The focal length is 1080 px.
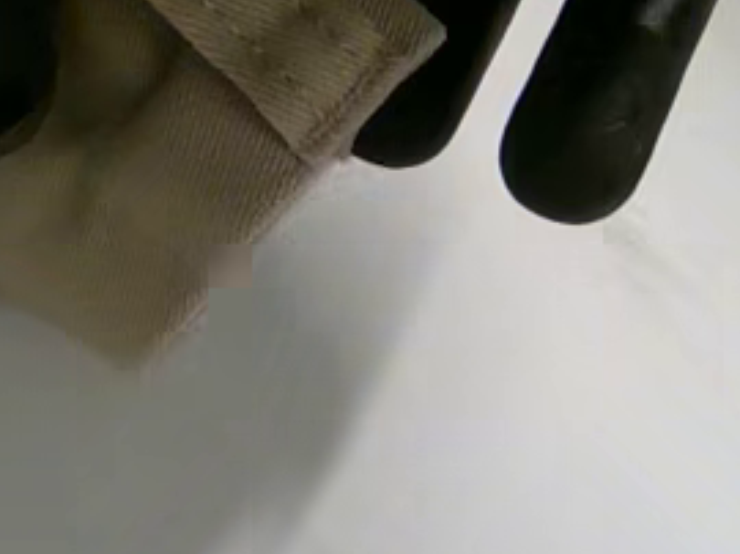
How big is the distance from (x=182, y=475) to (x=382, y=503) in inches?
1.51

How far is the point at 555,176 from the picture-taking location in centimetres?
11.7

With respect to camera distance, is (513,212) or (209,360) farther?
(513,212)

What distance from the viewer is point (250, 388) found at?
17.8 cm

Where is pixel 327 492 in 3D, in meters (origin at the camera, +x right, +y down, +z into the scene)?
(-0.007, 0.034, 0.177)

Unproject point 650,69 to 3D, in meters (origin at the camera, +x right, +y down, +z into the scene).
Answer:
(0.029, -0.022, 0.117)

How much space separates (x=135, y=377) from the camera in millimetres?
163

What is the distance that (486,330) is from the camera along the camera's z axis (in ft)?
0.76

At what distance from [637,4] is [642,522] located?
13.6 cm

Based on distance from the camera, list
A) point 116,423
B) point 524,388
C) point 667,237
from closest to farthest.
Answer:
point 116,423, point 524,388, point 667,237

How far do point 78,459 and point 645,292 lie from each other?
176mm

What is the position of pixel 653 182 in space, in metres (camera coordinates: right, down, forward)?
(0.083, -0.029, 0.331)

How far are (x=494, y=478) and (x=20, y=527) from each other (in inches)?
3.72

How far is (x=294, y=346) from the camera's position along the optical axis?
0.19 meters

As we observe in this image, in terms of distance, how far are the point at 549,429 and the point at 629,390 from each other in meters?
0.04

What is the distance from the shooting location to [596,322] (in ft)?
0.85

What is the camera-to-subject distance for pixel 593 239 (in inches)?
11.15

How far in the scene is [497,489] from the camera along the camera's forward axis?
20.4 centimetres

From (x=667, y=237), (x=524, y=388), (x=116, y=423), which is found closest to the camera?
(x=116, y=423)

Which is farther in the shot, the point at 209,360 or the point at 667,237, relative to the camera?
the point at 667,237

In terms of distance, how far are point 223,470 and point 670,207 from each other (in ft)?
0.67

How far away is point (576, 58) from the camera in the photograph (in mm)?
117
